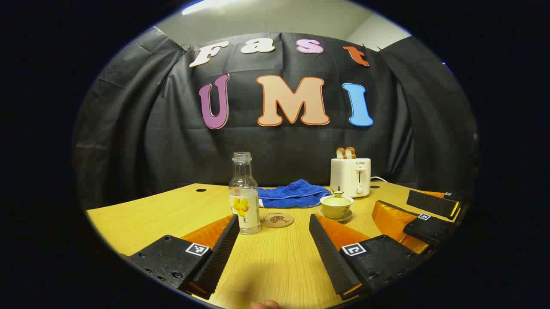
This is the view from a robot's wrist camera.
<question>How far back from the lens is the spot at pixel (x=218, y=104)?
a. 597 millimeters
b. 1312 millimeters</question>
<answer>a.</answer>
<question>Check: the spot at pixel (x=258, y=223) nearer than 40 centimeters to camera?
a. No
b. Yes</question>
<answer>b.</answer>
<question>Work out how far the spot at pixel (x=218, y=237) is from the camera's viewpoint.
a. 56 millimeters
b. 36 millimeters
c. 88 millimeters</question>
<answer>c.</answer>
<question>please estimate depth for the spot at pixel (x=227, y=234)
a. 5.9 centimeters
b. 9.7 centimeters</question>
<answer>b.</answer>
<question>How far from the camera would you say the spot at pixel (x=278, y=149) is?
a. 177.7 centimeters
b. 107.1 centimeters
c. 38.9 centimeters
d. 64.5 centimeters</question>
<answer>d.</answer>
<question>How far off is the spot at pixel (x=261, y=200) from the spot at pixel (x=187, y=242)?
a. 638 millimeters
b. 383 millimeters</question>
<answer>b.</answer>
